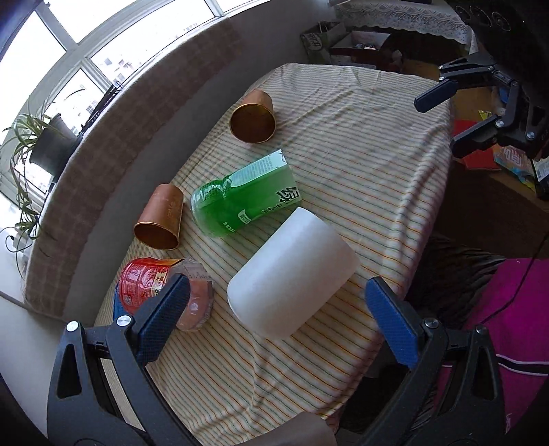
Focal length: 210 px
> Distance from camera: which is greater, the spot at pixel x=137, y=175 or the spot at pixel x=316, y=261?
The spot at pixel x=137, y=175 is the more distant one.
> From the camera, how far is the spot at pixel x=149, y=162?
Roughly 41.4 centimeters.
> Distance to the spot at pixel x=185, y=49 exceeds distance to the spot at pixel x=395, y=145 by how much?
Close to 11.9 centimeters.
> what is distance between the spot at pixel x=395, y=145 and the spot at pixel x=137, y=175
Just about 50.1 centimeters.
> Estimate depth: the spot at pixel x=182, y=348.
I'd say 21.2 centimeters.
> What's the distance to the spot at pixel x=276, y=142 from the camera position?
Somewhere near 31.3 centimeters.
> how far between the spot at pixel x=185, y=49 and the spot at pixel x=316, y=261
About 53.8 centimeters.
